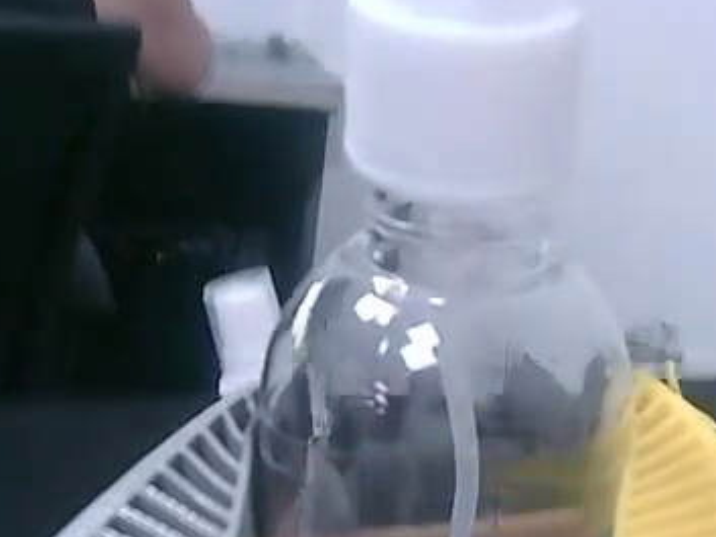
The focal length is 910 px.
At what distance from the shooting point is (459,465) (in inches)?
3.95

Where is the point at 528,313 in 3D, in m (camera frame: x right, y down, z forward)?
(0.019, 0.005, 0.101)

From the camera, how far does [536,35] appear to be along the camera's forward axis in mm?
92

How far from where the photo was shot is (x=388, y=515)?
102 mm

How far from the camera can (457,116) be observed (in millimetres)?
94

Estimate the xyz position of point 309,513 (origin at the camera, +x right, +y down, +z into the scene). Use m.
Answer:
(-0.005, 0.028, 0.106)

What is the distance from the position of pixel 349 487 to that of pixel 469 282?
1.04 inches

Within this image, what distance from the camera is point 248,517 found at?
0.107m

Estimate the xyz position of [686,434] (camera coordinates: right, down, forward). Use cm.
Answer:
(4.0, 2.0, 10.9)

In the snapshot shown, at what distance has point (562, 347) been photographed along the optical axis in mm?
102

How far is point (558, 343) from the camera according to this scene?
0.335 ft

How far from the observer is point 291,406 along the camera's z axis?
4.26 inches

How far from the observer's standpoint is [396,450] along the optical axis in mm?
101

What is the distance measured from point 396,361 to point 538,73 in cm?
3.5
